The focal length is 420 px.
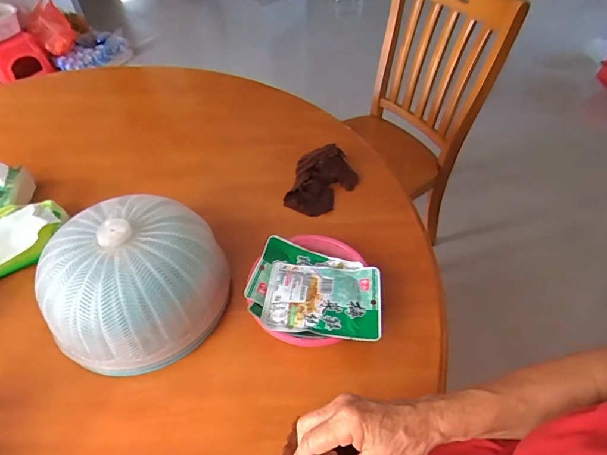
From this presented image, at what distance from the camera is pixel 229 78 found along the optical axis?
969 millimetres

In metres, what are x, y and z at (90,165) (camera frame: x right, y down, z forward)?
(-0.414, -0.120, 0.810)

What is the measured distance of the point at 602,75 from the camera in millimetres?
2170

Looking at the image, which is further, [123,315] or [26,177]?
[26,177]

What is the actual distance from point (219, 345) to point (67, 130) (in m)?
0.650

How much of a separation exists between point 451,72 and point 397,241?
70.2 cm

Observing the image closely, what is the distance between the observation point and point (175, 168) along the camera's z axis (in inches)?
32.22

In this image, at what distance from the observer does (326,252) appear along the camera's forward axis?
0.623 metres

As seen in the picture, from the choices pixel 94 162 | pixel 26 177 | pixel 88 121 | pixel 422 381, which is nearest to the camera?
pixel 422 381

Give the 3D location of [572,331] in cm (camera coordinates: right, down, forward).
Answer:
(104.0, 40.2, 161.2)

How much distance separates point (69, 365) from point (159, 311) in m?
0.158

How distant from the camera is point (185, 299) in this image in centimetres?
51.7

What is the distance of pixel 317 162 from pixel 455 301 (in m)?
1.074

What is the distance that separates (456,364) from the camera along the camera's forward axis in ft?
5.308

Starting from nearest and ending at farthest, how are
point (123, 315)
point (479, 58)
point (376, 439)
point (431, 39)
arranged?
point (376, 439), point (123, 315), point (479, 58), point (431, 39)

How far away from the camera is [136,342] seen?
0.493 metres

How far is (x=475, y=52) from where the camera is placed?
3.489ft

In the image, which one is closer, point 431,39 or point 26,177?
point 26,177

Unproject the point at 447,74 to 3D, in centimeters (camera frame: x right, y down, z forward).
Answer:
(40.1, -42.7, 116.6)

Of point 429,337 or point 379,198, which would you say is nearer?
point 429,337

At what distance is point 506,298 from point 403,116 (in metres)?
0.805

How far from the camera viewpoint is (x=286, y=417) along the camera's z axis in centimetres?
50.6

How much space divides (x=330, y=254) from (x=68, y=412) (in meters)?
0.392
